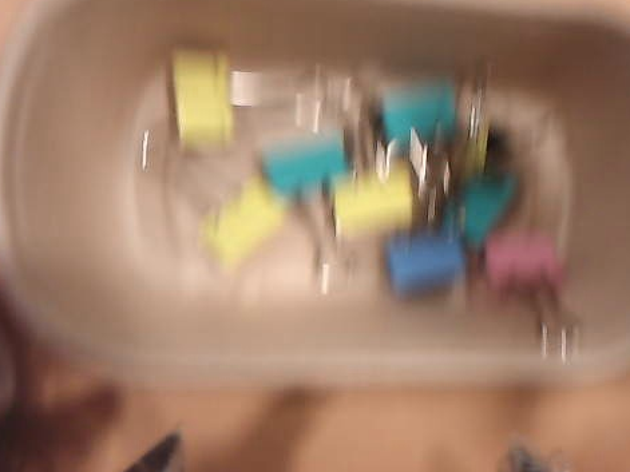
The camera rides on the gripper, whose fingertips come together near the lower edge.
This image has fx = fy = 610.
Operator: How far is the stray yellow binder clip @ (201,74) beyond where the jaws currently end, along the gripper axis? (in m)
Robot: 0.117 meters
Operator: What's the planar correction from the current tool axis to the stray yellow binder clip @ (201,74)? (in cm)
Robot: left by 5.2 centimeters, up by 2.8 centimeters
